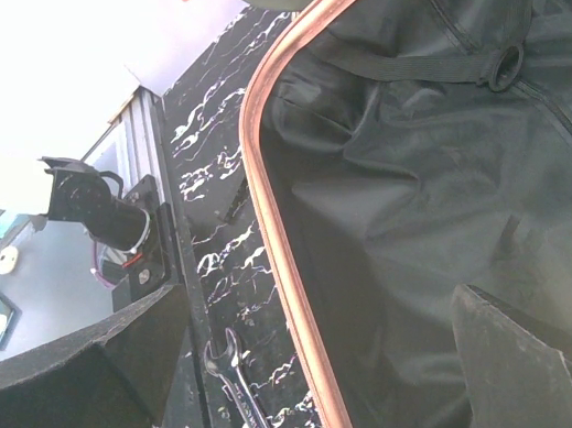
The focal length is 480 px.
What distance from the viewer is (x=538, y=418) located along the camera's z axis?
84 millimetres

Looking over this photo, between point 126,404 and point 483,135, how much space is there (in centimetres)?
32.5

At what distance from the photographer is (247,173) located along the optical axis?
15.06 inches

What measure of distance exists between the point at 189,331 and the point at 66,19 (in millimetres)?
534

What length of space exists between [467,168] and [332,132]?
14.7cm

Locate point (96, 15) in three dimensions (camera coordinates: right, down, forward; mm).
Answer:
(-291, -306, 773)

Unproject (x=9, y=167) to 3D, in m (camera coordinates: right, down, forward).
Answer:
(-0.298, -0.049, 0.542)

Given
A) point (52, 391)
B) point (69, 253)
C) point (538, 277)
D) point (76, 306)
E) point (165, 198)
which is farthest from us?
point (69, 253)

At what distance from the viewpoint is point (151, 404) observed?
118 mm

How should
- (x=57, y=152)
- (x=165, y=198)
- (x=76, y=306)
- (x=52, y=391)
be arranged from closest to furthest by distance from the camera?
(x=52, y=391) < (x=165, y=198) < (x=76, y=306) < (x=57, y=152)

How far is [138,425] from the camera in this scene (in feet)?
0.363

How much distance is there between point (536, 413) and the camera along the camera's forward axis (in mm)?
84

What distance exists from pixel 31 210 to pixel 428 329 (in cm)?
45.5

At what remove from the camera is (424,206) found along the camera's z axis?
0.367 m

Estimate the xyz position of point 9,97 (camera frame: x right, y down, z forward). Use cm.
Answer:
(-45.2, -19.1, 82.7)

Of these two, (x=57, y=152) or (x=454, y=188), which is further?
(x=57, y=152)

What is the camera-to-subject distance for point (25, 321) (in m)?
0.833

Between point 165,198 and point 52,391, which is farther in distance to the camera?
point 165,198

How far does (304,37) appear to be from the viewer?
1.393 ft

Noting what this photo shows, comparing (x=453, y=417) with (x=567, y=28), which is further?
(x=567, y=28)

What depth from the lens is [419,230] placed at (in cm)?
36.2

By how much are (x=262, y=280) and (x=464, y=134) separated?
24.5cm

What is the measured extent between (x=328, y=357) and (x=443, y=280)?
0.349 feet
